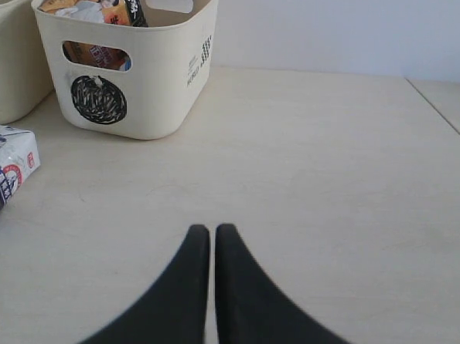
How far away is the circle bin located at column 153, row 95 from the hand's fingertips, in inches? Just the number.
12.7
